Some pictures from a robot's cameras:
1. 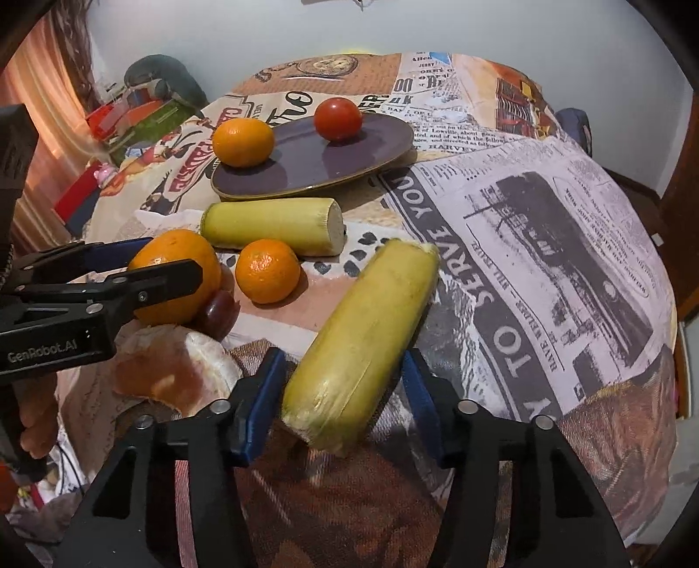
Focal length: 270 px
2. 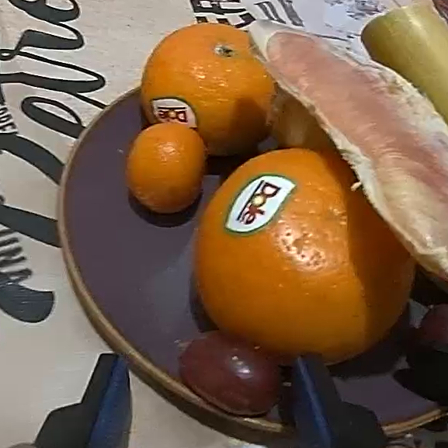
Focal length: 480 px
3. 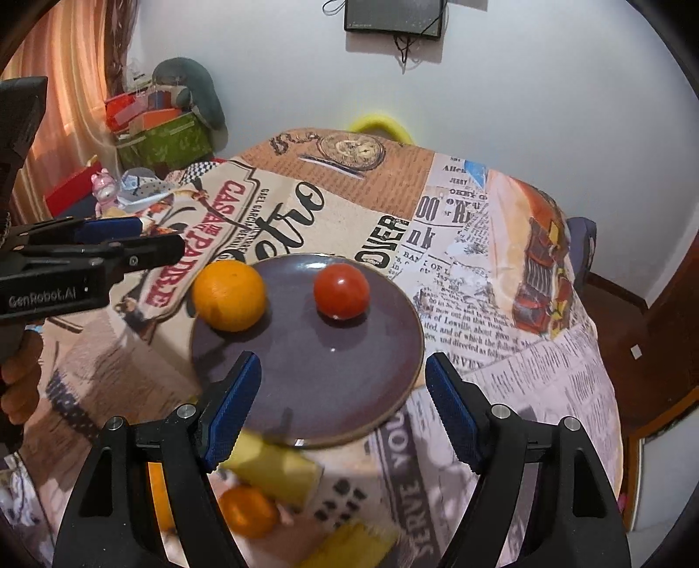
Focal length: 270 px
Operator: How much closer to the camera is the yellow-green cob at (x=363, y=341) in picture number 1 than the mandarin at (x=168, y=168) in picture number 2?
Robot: 64 millimetres.
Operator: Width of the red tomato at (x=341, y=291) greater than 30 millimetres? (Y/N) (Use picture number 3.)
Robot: Y.
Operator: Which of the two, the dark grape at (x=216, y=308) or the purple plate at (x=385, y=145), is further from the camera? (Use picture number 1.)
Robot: The purple plate.
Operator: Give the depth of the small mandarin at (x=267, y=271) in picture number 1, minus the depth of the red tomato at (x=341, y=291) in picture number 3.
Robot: -77 millimetres.
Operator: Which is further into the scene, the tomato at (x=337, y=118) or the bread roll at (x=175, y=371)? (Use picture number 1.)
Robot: The tomato.
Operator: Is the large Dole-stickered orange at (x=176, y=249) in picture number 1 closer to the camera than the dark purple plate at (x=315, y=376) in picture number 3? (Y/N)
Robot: Y.
